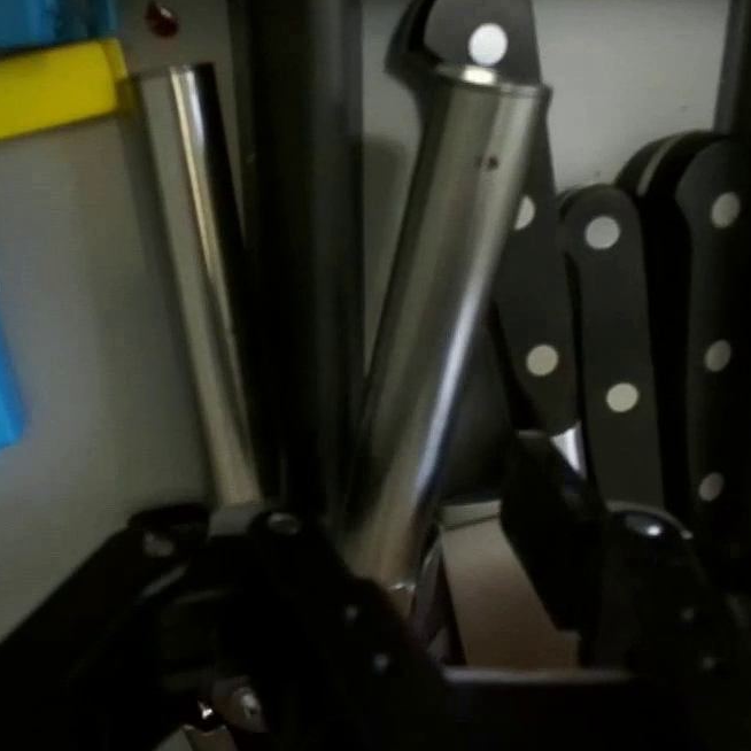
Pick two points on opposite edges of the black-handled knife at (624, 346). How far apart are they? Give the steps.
Actual size: about 1.7 cm
Edges: (579, 353), (651, 343)
Size in pixels = sqrt((651 - 579)^2 + (353 - 343)^2) = 73 px
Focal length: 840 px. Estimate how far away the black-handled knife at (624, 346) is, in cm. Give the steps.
Depth = focal length * actual size / size in pixels = 840 * 1.7 / 73 = 19.6 cm
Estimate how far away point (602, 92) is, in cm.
18.4
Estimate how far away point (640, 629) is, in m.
0.095
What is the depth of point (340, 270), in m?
0.175
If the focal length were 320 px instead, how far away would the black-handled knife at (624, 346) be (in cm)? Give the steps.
Depth = focal length * actual size / size in pixels = 320 * 1.7 / 73 = 7.5 cm
